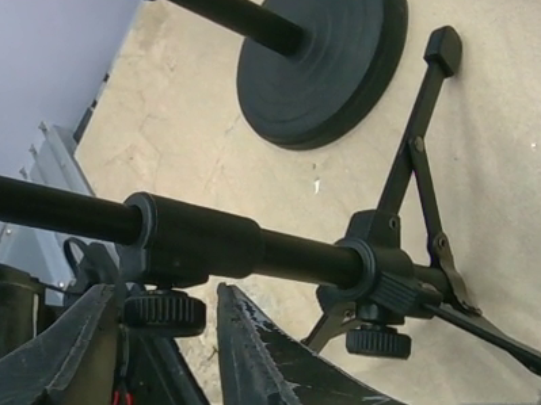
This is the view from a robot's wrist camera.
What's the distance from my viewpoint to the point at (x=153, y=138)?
The camera is 45.4 centimetres from the point at (x=153, y=138).
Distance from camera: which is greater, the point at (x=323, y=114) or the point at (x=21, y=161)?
The point at (x=21, y=161) is further away.
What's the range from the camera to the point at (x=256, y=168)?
Its depth is about 36.2 centimetres.
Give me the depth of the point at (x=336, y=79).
It's roughly 30.8 centimetres from the lens.
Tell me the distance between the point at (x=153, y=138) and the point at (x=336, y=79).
approx 19.2 centimetres
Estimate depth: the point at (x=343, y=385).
8.6 centimetres or so.
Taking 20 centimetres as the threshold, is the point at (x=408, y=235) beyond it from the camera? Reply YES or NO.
YES
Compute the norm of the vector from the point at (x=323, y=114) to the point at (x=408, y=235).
Somewhere around 7.6 centimetres.
